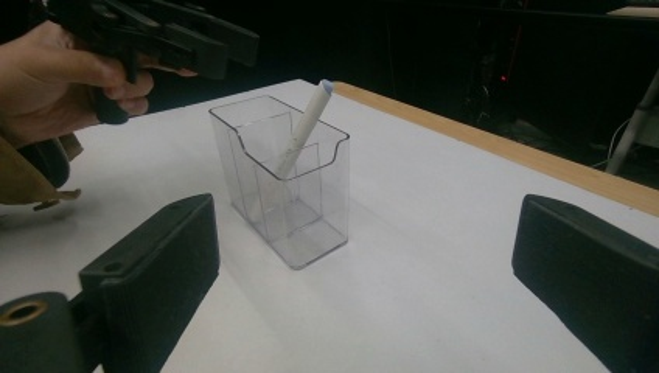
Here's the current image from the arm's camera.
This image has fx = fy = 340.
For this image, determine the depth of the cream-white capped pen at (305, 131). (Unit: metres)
Maybe 0.265 m.

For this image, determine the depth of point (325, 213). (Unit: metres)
0.263 m or so.

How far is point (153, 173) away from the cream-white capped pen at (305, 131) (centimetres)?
About 24.4 cm.

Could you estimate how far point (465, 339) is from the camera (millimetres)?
About 219 mm from the camera.

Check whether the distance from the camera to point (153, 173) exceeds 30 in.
No.

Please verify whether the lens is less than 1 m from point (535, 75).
No.

